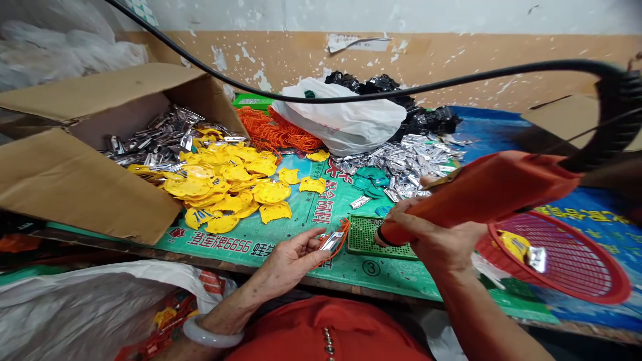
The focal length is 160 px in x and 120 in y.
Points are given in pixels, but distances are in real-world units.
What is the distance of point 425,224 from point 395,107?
0.396 meters

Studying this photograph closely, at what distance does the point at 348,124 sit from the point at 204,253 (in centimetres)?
47.1

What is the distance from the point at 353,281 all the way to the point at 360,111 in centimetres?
44.5

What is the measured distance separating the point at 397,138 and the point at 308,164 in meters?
0.341

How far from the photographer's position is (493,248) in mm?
260

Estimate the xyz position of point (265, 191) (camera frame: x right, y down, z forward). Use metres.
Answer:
(-0.114, 0.029, 0.378)

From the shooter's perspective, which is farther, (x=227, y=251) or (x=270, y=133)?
(x=270, y=133)

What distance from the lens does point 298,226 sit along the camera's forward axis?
1.119ft

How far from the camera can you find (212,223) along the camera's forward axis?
0.340 metres

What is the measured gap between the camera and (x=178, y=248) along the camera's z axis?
0.306 m

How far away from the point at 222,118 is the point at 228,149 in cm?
12.7

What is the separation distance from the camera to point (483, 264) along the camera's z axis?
0.859 ft

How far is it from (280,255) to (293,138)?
39.3 cm

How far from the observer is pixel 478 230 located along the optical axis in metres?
0.158

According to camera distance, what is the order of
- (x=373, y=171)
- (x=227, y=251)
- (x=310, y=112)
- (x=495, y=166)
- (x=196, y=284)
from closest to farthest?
(x=495, y=166) < (x=196, y=284) < (x=227, y=251) < (x=310, y=112) < (x=373, y=171)

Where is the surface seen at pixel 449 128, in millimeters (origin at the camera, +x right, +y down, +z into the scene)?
(505, -268, 591)

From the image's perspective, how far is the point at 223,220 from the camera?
343 mm

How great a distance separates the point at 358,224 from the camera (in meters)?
0.330

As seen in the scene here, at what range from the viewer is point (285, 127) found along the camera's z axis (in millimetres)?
522

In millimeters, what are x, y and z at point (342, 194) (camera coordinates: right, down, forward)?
(74, 38, 404)

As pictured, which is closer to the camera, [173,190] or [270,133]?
[173,190]

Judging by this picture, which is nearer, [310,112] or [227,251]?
[227,251]

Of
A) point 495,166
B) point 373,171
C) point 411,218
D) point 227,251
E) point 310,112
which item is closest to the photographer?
point 495,166
